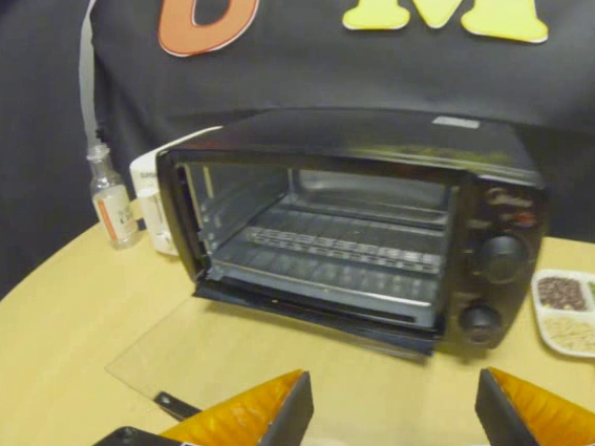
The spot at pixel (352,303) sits 32.2 centimeters from the camera.
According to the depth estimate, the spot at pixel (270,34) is 57.4 centimeters from the camera.
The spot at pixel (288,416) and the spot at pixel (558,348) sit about 28.7 centimeters from each other.
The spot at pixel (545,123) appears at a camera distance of 43.8 centimeters.
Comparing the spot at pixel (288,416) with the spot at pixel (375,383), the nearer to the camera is the spot at pixel (288,416).
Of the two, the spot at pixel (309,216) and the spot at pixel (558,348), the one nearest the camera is the spot at pixel (558,348).
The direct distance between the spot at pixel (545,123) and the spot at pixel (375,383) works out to 53.5 centimeters.
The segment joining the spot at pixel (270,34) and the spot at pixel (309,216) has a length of 44.1 centimeters.
